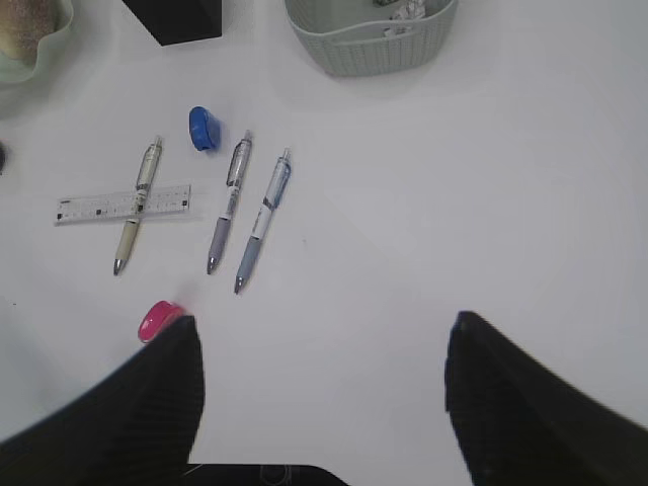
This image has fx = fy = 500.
- How far left/right must the TCP travel to sit in line with the basket @ column 340, row 32? Measure in m. Answer in JSON. Count left as positive.
- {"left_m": -0.022}
- Are the gripper fingertips closer than 0.2 metres to the ruler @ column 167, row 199? Answer in JSON.
- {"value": false}
- To center the gripper on the pink sharpener, go left or right? Answer in JSON.
- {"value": "left"}
